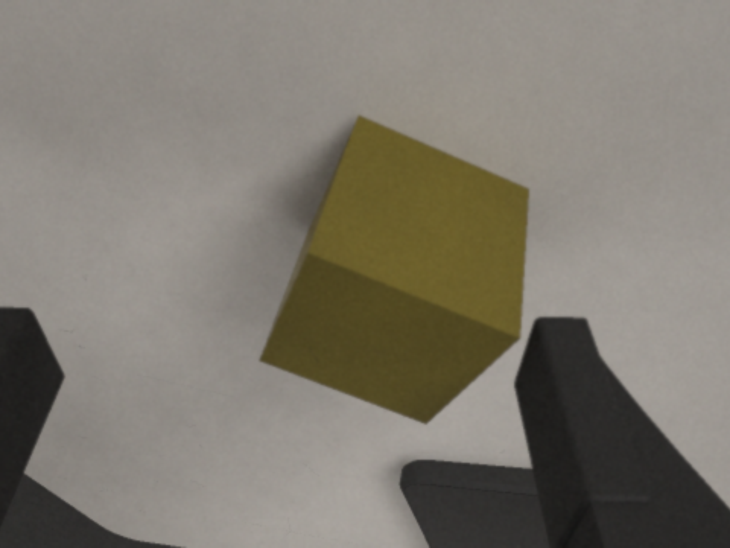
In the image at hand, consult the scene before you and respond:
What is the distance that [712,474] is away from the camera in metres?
0.169

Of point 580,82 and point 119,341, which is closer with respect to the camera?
point 580,82

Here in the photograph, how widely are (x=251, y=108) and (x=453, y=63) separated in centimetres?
3.7

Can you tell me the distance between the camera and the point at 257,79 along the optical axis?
0.345 ft

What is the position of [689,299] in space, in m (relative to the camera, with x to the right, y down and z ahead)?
(0.063, 0.005, 0.123)

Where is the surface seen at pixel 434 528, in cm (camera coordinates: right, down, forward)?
(2.5, 9.1, 22.1)

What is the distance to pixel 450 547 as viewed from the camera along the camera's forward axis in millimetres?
231

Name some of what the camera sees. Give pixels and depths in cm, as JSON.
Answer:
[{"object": "cube", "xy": [405, 276], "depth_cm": 8.9}]

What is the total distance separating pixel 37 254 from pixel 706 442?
6.99 inches

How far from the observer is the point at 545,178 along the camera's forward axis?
0.355 ft

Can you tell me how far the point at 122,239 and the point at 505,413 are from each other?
0.356 feet

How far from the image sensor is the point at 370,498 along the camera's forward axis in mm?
235

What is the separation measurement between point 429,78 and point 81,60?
6.2 cm

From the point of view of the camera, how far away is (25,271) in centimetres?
16.6

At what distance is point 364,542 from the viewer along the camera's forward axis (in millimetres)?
275

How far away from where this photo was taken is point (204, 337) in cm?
17.2
